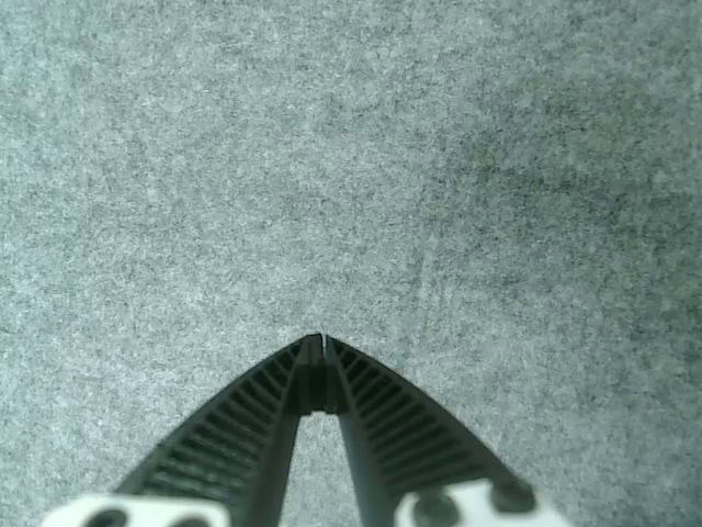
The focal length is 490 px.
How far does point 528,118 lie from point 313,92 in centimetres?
9.9

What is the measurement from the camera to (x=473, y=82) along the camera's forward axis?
22.4cm

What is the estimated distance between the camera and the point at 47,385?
0.269 m

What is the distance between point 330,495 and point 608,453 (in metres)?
0.134

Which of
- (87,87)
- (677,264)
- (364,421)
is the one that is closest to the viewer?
(364,421)

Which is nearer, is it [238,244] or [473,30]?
[473,30]

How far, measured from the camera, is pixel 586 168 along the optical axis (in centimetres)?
22.1

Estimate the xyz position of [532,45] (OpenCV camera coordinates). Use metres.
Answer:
(0.081, -0.096, 0.220)

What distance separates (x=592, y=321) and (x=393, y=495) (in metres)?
0.181

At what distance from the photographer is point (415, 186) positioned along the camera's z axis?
0.231 metres

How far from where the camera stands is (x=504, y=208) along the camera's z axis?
22.7 cm

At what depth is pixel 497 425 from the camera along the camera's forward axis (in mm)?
236

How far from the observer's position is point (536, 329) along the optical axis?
0.755 ft

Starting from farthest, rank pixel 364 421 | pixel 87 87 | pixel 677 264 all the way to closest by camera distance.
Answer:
1. pixel 87 87
2. pixel 677 264
3. pixel 364 421

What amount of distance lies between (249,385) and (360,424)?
0.028 meters

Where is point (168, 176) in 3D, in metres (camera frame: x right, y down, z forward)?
(-0.091, -0.044, 0.249)

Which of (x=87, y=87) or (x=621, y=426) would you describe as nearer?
(x=621, y=426)

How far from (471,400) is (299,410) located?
142 mm

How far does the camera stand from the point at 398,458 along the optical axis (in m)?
0.086

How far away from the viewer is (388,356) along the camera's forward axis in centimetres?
24.1

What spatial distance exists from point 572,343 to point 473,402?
0.174ft

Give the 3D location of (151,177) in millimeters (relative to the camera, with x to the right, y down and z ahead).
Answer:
(-99, -44, 251)
